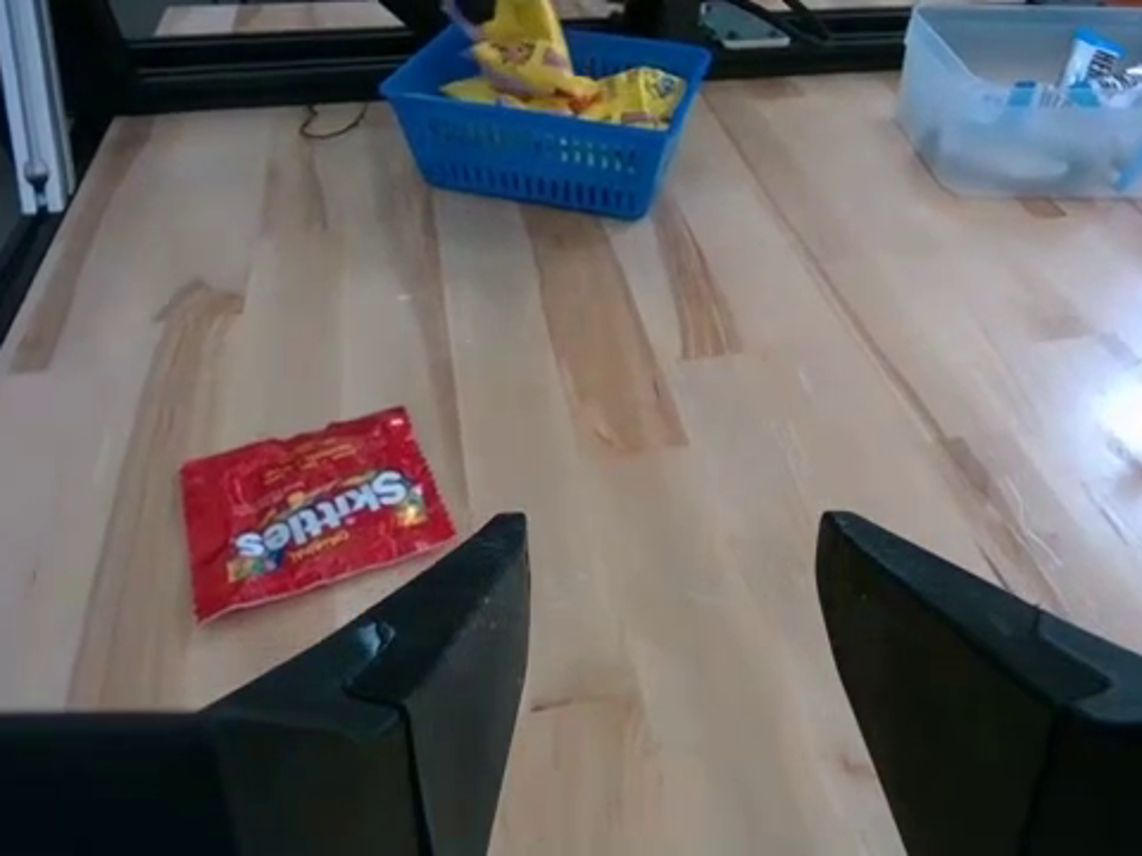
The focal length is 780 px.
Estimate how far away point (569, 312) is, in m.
0.358
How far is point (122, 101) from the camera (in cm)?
46.8
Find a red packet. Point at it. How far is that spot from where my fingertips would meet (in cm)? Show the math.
Where the fingertips would meet: at (697, 555), depth ≈ 10.9 cm
Red packet: at (312, 512), depth ≈ 26.5 cm
Ahead = object depth - fingertip depth = 26.5 - 10.9 = 15.6 cm
Right of the fingertips ≈ -11.7 cm
Down from the fingertips ≈ 1.2 cm
Straight-line distance = sqrt(ahead^2 + right^2 + down^2) = sqrt(15.6^2 + (-11.7)^2 + 1.2^2) = 19.5 cm
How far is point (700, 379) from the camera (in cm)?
33.1
